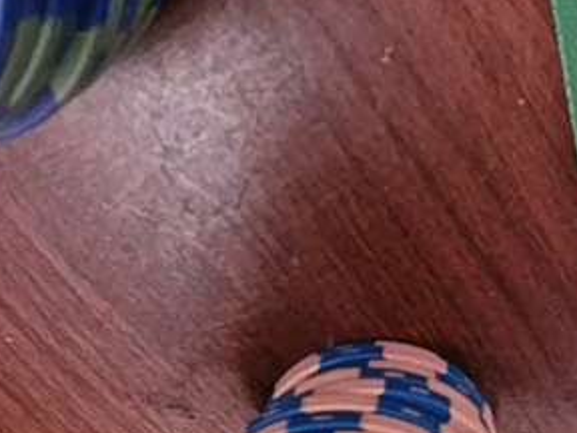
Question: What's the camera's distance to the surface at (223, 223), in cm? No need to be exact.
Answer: Close to 10 centimetres.

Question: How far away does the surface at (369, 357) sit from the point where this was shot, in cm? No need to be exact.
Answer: About 10 centimetres from the camera.

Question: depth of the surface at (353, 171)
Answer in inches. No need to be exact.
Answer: Maybe 4 inches.

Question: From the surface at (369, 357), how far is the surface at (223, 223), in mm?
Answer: My estimate is 30 millimetres.

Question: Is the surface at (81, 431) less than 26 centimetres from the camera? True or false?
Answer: True

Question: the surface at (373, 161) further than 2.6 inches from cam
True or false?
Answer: True

